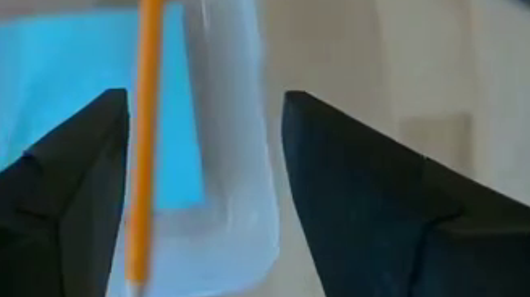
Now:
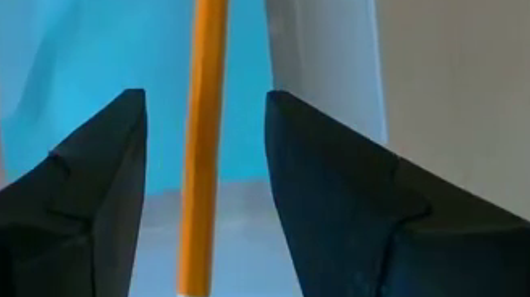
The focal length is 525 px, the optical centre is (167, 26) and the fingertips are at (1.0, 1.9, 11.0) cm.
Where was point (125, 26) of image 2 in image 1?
[84, 90]
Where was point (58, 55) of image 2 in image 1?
[35, 110]
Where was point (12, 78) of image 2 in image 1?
[0, 130]
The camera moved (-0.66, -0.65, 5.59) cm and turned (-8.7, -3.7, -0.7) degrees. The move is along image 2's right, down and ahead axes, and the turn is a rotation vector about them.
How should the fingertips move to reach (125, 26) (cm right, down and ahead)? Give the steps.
In image 1: (84, 90)
Lens distortion: small
With the camera's turn undone = (84, 90) rotated by (8.7, 3.7, 0.7) degrees = (119, 9)
Disparity in y = 9 - 26 = -17 px
Pixels from centre = 9 - 26 = -17 px
Depth = (focal length * move down - pixels from centre * move ahead) / disparity = (525 * (-0.65) - (-17) * 5.59) / (-17) = (-341.25 - (-95.03)) / (-17) = -246.22 / (-17) = 14.5 cm
Right of the camera = (x - centre x) * depth / focal length = (125 - 167) * 14.5 / 525 = -1.2 cm
Down from the camera = (y - centre y) * depth / focal length = (26 - 26) * 14.5 / 525 = 0.0 cm
From the fingertips = (right, down, depth) - fingertips = (-1.2, 0.0, 14.5) - (1.0, 1.9, 11.0) = (-2.2, -1.9, 3.5) cm
Between the fingers? no
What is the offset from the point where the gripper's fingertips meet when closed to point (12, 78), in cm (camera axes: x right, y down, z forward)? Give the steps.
In image 1: (0, 130)
Lens distortion: small
With the camera's turn undone = (0, 130) rotated by (8.7, 3.7, 0.7) degrees = (39, 46)
Disparity in y = 46 - 78 = -32 px
Pixels from centre = 46 - 26 = 20 px
Depth = (focal length * move down - pixels from centre * move ahead) / disparity = (525 * (-0.65) - 20 * 5.59) / (-32) = (-341.25 - 111.8) / (-32) = -453.05 / (-32) = 14.2 cm
Right of the camera = (x - centre x) * depth / focal length = (12 - 167) * 14.2 / 525 = -4.2 cm
Down from the camera = (y - centre y) * depth / focal length = (78 - 26) * 14.2 / 525 = 1.4 cm
From the fingertips = (right, down, depth) - fingertips = (-4.2, 1.4, 14.2) - (1.0, 1.9, 11.0) = (-5.2, -0.5, 3.2) cm
Between the fingers? no
